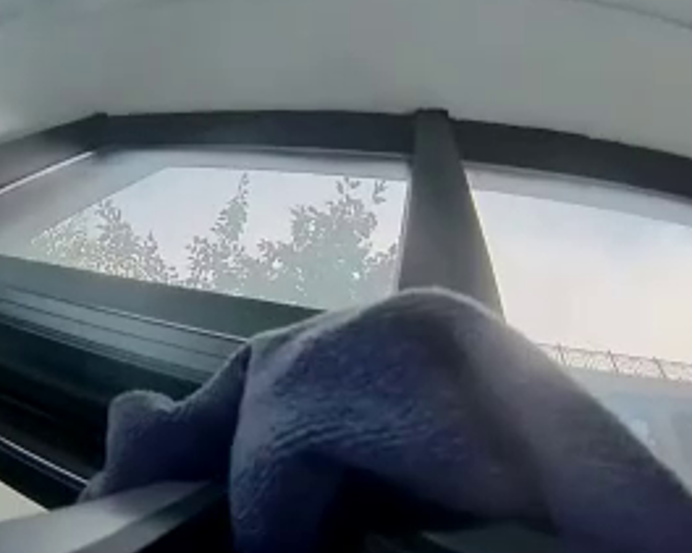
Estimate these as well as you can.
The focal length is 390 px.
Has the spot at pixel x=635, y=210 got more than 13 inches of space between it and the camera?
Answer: Yes
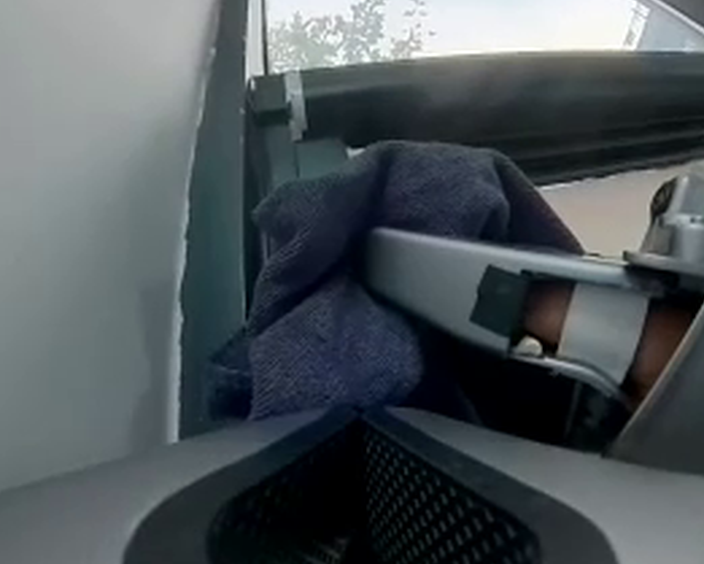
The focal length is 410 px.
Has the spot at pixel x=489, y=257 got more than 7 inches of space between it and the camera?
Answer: No
